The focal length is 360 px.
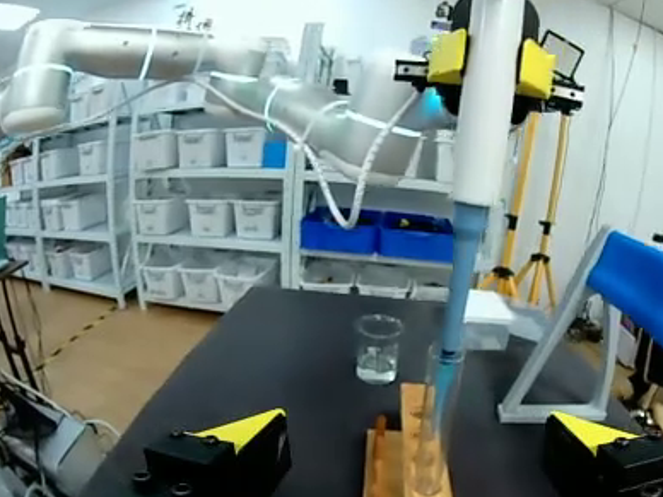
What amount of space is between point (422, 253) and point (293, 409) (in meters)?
1.508

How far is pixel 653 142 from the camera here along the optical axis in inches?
73.60

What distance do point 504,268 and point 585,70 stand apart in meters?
1.673

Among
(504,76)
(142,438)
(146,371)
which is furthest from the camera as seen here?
(146,371)

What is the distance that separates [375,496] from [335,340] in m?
0.378

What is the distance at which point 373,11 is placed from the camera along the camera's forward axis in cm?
210.8

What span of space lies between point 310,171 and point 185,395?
161.7 centimetres

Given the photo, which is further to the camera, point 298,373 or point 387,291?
point 387,291

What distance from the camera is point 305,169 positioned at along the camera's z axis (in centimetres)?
193.5

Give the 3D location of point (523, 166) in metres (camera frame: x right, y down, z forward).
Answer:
(0.946, -0.444, 1.612)

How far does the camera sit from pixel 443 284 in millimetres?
2267

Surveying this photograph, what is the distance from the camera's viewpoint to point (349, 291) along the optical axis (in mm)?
2064

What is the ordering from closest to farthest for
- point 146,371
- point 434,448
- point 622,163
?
point 434,448, point 146,371, point 622,163

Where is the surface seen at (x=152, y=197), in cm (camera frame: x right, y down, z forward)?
(-145.7, -43.5, 264.1)

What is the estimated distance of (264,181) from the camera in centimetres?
244.1

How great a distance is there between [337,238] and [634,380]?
177.2 cm

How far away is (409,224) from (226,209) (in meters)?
1.110

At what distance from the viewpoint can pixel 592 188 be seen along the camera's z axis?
2.072 metres

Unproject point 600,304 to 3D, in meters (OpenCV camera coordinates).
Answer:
(2.074, 0.402, 2.214)

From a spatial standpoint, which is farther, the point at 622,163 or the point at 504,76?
the point at 622,163

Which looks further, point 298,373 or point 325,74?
point 325,74

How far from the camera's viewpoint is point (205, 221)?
2.145m

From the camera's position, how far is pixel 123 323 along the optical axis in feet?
7.094
